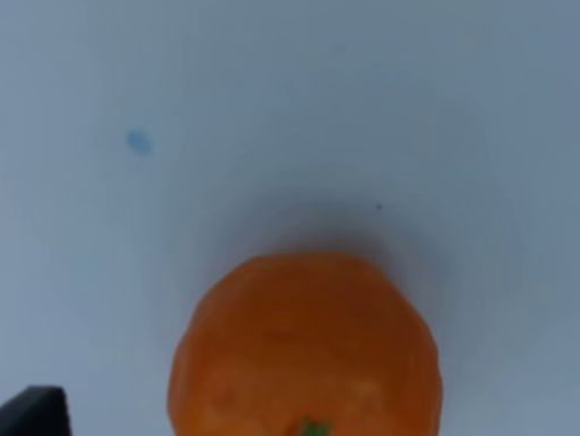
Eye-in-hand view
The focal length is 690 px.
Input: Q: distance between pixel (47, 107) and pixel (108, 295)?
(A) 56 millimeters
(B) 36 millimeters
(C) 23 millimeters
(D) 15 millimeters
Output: (A) 56 millimeters
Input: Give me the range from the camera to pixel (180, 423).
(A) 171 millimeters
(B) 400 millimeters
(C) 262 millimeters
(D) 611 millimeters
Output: (A) 171 millimeters
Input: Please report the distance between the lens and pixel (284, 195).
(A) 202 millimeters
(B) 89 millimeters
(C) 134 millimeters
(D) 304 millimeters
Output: (A) 202 millimeters
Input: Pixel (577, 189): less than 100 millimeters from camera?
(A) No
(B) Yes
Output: (A) No
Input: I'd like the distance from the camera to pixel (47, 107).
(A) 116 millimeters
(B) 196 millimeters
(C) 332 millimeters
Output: (B) 196 millimeters
